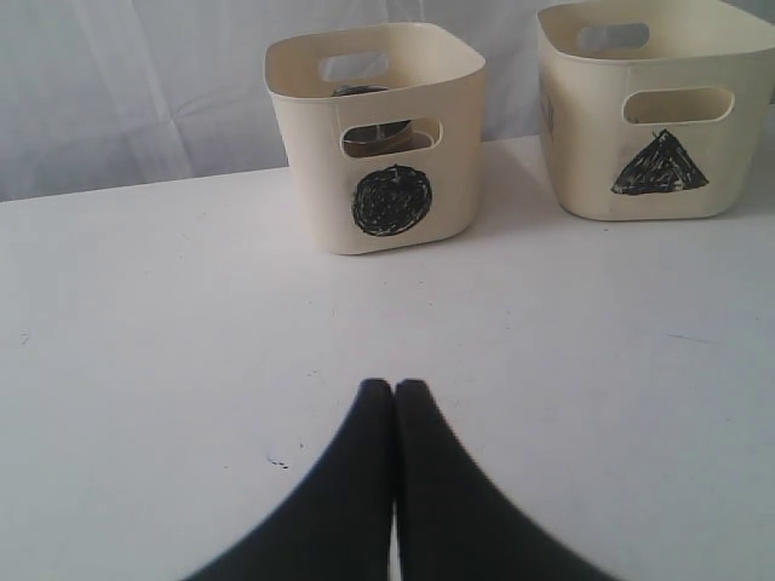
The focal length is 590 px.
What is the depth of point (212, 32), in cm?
70.0
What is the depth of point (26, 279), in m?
0.55
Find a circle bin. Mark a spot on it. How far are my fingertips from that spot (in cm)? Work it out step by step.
Where the fingertips would meet: pixel (393, 422), depth ≈ 12.0 cm
Circle bin: pixel (372, 199), depth ≈ 48.6 cm
Forward = object depth - fingertip depth = 48.6 - 12.0 = 36.6 cm
Right of the fingertips ≈ -1.2 cm
Down from the fingertips ≈ -8.5 cm
Distance = sqrt(forward^2 + right^2 + down^2) = sqrt(36.6^2 + (-1.2)^2 + (-8.5)^2) = 37.6 cm
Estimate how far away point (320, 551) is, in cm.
6.4
